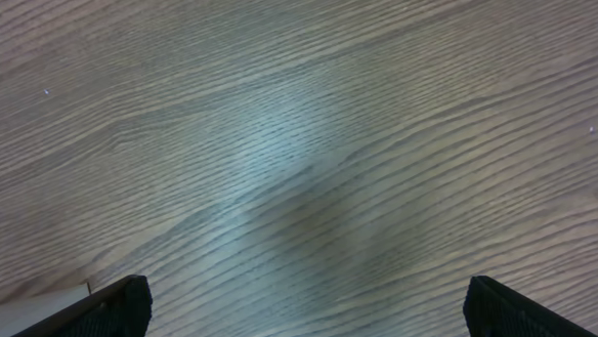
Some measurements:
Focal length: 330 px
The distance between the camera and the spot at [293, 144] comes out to 0.295 metres.
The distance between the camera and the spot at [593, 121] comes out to 0.297 metres.
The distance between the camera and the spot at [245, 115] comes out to 0.296 metres.
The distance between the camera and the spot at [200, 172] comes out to 0.294 metres.
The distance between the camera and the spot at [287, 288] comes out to 0.292 metres.
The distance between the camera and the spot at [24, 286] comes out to 0.290 metres.
